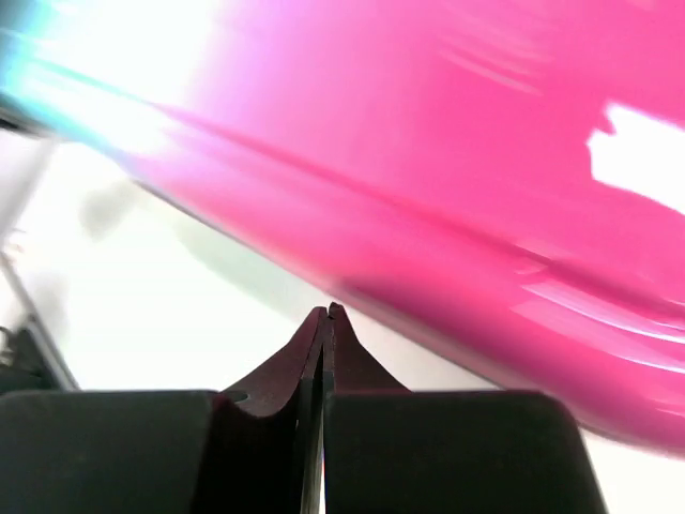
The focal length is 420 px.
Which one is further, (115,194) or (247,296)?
(115,194)

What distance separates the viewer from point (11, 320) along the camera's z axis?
57.5 cm

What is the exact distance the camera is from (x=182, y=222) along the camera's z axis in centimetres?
47.4

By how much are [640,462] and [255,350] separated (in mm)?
287

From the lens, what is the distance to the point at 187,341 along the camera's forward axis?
0.42 metres

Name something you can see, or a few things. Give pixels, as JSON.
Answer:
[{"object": "pink shell", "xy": [482, 161]}]

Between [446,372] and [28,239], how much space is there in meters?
0.64

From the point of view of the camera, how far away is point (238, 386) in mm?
81

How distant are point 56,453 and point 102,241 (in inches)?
22.90

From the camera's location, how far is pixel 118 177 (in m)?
0.56

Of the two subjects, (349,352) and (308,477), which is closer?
(308,477)

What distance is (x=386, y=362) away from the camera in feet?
1.05

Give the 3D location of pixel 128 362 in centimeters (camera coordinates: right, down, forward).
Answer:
(-23.0, 10.9, 44.7)

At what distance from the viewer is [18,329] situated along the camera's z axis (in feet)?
1.82

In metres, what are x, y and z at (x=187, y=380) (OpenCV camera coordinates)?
(-0.150, 0.115, 0.403)

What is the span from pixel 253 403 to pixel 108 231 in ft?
1.80

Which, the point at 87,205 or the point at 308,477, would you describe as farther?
the point at 87,205

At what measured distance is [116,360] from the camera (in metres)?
0.46
